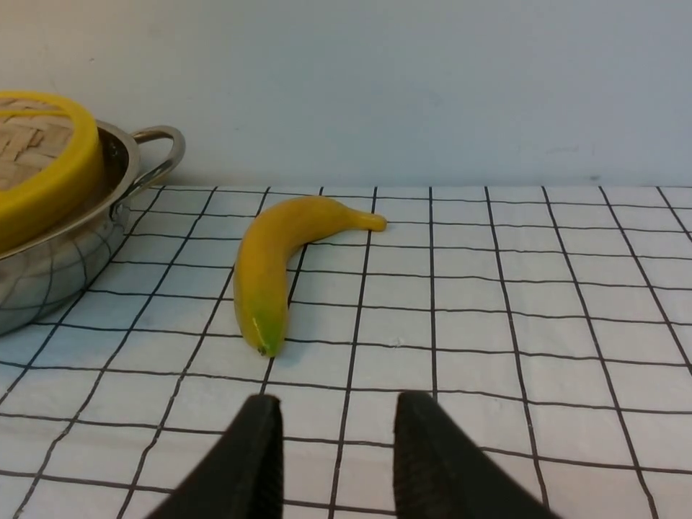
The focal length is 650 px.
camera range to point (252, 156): 590 mm
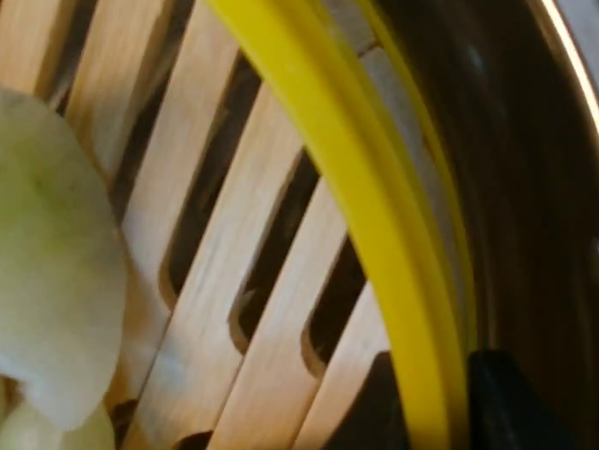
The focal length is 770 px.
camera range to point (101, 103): 144 mm
